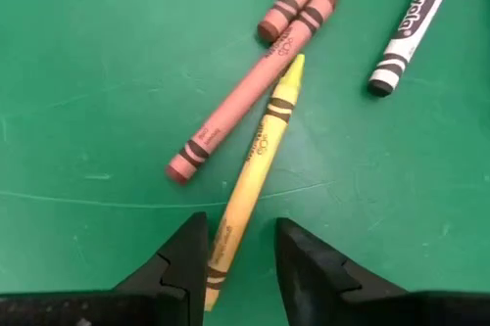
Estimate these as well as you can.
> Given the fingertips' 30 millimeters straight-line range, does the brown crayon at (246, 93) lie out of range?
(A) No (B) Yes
B
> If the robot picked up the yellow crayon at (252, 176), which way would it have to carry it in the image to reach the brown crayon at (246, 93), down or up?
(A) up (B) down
A
